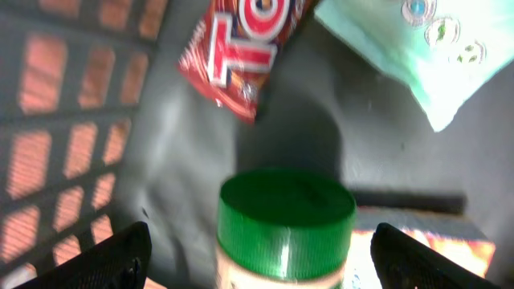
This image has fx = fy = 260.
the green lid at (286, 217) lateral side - Right.
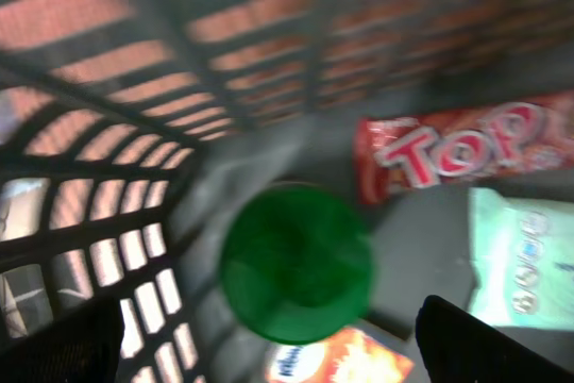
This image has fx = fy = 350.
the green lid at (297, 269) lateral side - Right.
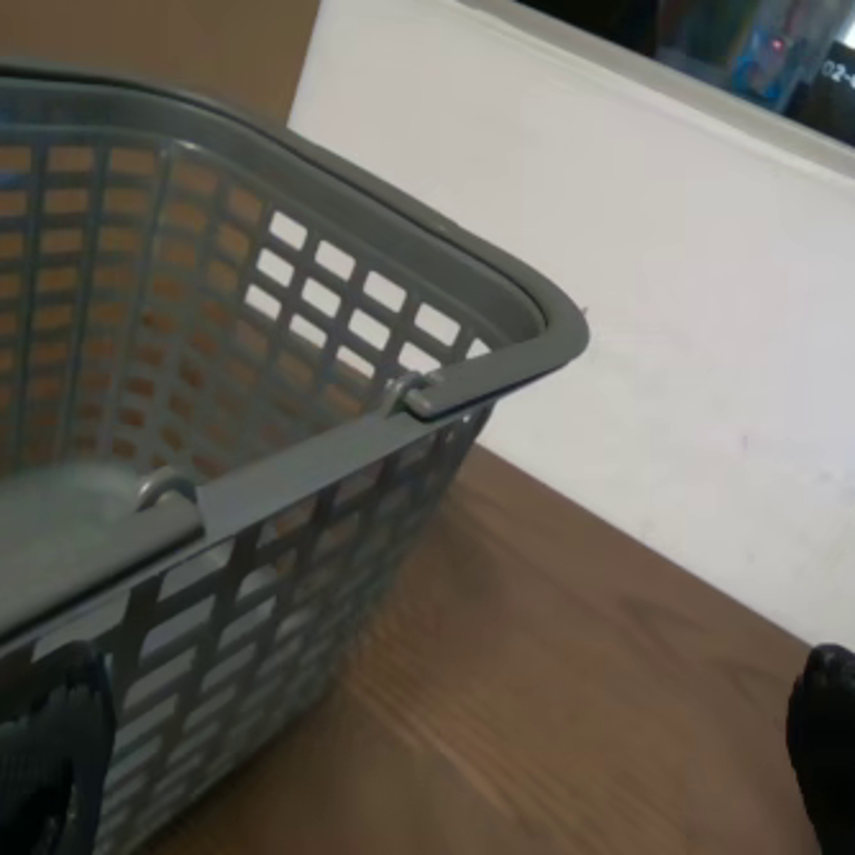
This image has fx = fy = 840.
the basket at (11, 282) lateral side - Left.
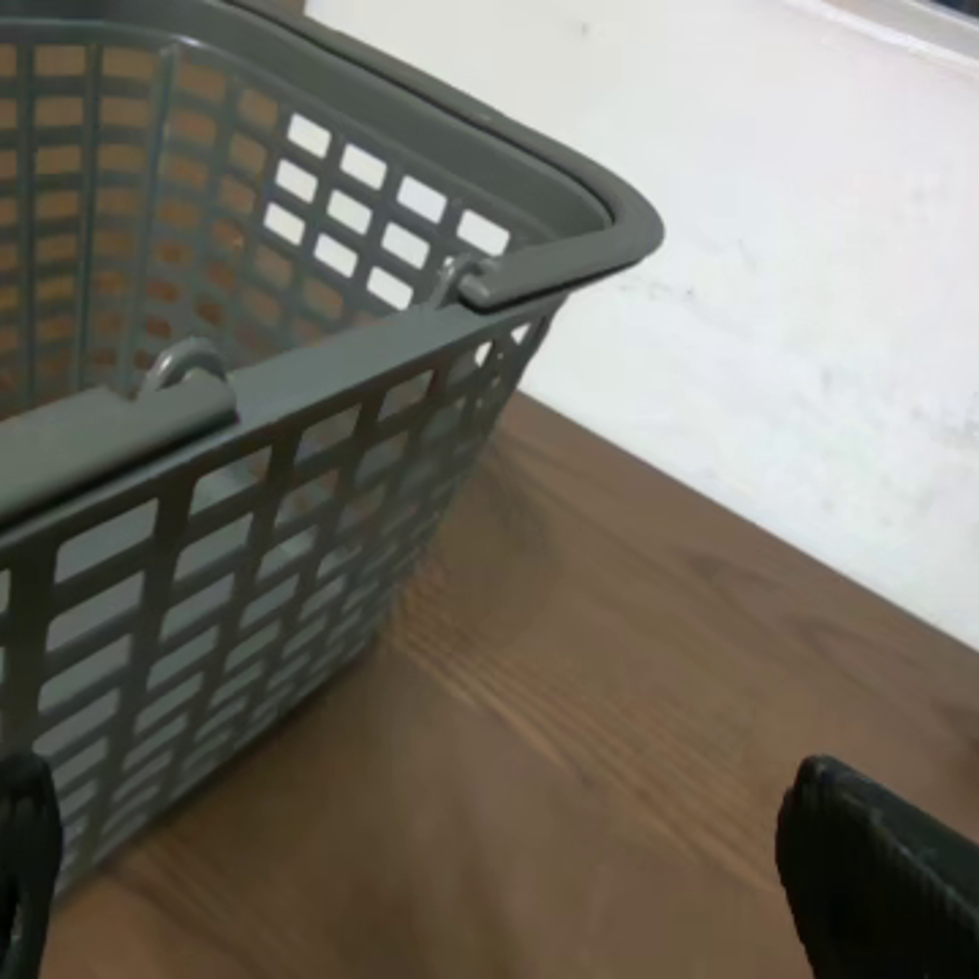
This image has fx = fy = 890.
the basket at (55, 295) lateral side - Left.
